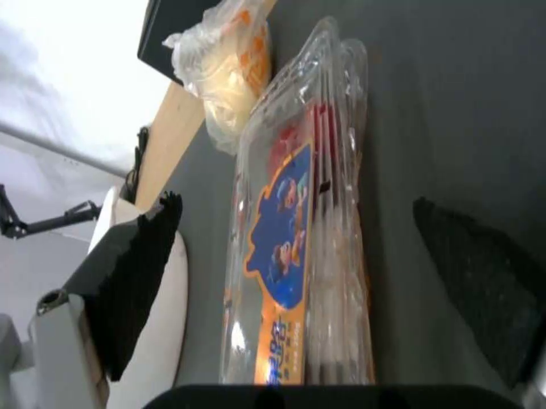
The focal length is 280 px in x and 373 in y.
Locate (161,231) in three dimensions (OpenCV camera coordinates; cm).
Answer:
(-4.3, 0.8, 10.6)

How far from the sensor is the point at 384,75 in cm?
16.2

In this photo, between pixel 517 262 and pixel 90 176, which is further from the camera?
pixel 90 176

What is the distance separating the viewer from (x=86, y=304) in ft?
0.23

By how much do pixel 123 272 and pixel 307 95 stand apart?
131mm

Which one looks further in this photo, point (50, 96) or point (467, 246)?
point (50, 96)

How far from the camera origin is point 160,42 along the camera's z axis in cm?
44.7

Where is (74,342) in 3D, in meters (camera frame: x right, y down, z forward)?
(-0.045, 0.023, 0.062)

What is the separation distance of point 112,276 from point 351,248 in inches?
3.84

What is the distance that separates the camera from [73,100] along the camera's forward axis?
2.368 ft

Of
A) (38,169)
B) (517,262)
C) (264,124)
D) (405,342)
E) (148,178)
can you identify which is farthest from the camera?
(38,169)

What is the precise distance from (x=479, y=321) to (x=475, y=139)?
2.46 inches

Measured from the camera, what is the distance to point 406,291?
0.13 meters

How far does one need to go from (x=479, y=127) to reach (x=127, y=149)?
92.7 cm

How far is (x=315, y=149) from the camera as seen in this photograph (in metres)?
0.15

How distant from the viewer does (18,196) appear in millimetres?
919

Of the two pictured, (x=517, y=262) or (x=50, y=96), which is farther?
(x=50, y=96)

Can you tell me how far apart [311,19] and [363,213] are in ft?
0.48

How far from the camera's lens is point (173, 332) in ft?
0.93

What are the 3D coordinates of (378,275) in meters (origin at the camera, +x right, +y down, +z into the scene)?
(0.053, 0.027, 0.140)

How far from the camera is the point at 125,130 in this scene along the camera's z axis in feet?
2.64

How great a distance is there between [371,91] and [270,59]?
0.12 meters

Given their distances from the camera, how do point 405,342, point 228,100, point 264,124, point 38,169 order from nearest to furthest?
point 405,342
point 264,124
point 228,100
point 38,169
